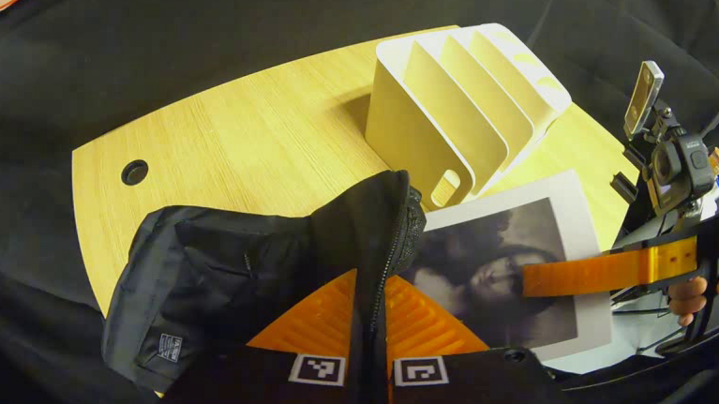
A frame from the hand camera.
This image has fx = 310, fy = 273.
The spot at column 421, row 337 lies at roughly 0.094 m from the camera.
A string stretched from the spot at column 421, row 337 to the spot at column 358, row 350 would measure 0.022 m.
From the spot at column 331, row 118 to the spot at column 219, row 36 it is 0.282 m.
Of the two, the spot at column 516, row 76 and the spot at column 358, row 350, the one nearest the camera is the spot at column 358, row 350.
